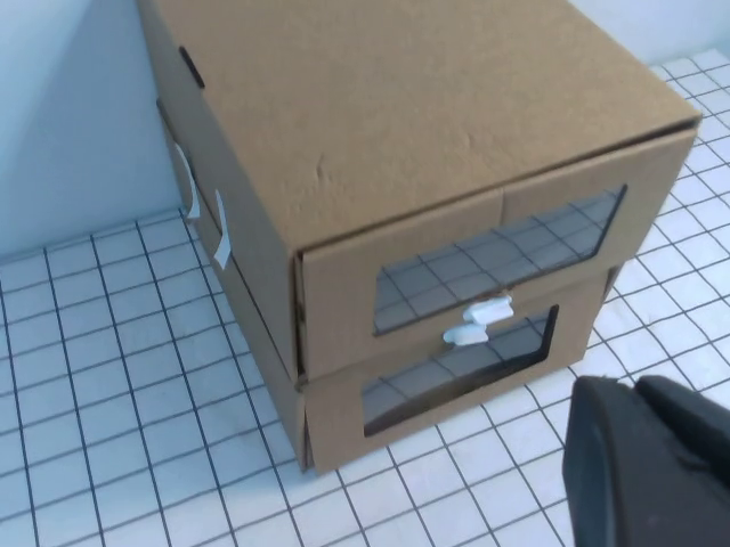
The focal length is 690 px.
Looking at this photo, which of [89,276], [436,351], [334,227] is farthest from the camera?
[89,276]

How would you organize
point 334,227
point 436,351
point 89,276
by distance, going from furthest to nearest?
1. point 89,276
2. point 436,351
3. point 334,227

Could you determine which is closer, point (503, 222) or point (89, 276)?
point (503, 222)

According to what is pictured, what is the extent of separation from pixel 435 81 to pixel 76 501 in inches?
17.14

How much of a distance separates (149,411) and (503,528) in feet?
1.050

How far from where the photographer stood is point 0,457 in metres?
0.594

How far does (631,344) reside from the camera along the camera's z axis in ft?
2.211

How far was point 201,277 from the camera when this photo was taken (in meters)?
0.718

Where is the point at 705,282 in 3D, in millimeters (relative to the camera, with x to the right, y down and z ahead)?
(349, 2, 723)

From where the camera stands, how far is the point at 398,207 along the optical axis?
38.7 centimetres

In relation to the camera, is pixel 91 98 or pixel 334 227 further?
pixel 91 98

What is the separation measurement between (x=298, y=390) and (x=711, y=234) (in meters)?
0.531

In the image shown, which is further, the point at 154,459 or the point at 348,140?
the point at 154,459

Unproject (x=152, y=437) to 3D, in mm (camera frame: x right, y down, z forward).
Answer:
(-187, 137, 608)

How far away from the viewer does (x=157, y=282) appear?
713 millimetres

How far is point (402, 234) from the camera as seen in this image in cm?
38.6

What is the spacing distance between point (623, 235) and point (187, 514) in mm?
401

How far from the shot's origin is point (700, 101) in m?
0.910

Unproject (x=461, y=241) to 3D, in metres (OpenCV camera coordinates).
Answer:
(0.060, -0.025, 0.442)

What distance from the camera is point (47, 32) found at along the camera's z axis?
1.907 feet

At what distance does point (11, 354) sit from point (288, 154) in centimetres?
40.3

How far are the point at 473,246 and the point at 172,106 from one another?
0.298 meters

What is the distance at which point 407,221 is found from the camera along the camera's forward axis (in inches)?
15.18
